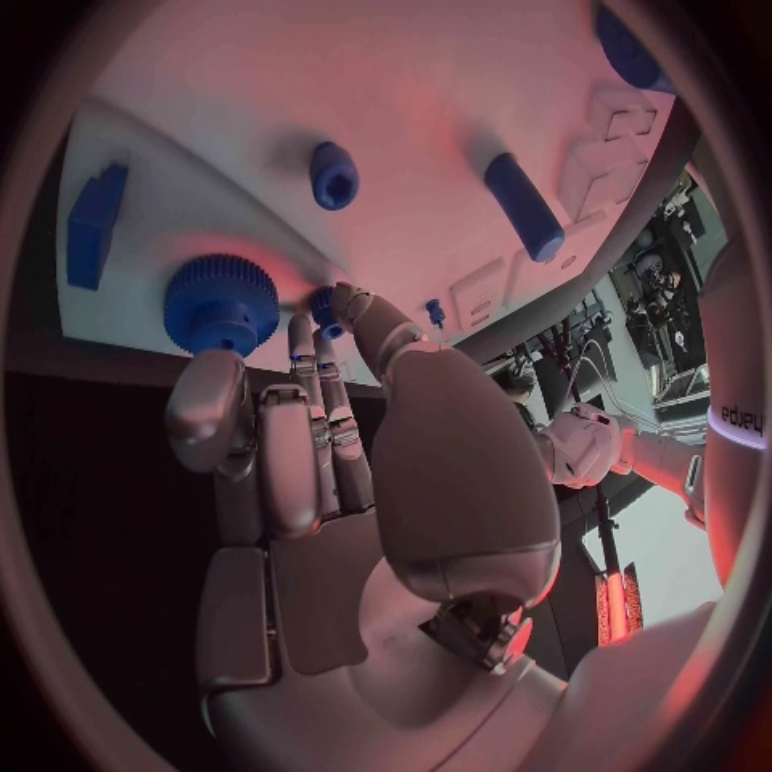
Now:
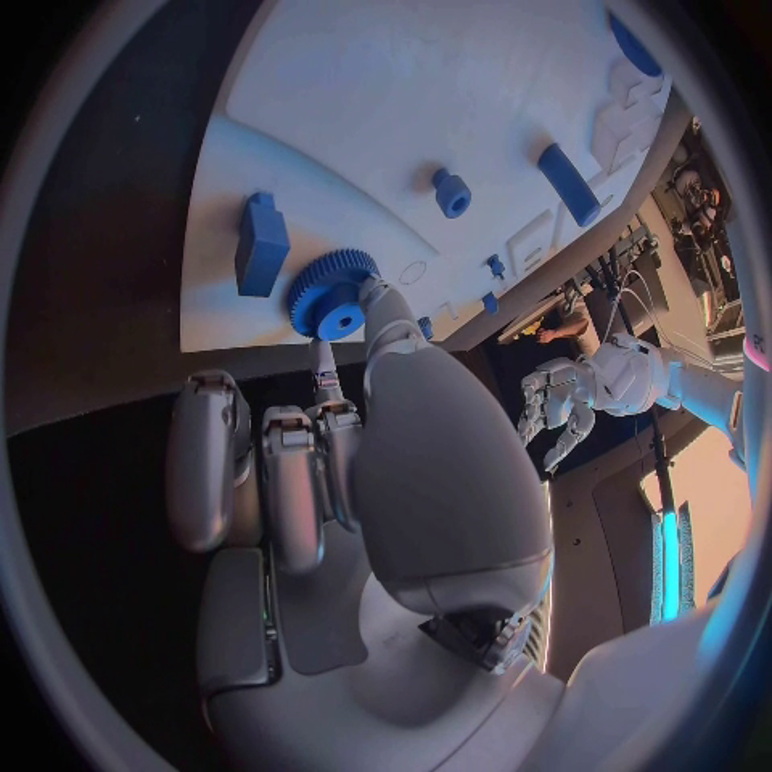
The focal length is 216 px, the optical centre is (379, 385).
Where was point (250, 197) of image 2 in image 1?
[102, 170]
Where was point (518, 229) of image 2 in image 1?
[463, 272]
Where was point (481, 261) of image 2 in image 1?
[418, 304]
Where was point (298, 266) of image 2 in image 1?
[170, 264]
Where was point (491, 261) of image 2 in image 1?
[430, 306]
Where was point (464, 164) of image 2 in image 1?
[371, 149]
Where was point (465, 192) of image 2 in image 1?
[346, 167]
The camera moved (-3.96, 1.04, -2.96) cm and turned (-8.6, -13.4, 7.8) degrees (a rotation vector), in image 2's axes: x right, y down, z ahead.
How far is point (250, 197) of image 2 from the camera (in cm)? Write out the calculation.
Same point in image 1: (102, 170)
Lens distortion: too large to triangulate
Estimated depth ~ 6.2 cm
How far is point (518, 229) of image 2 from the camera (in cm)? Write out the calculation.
Same point in image 1: (463, 272)
Lens distortion: too large to triangulate
Estimated depth ~ 15.8 cm
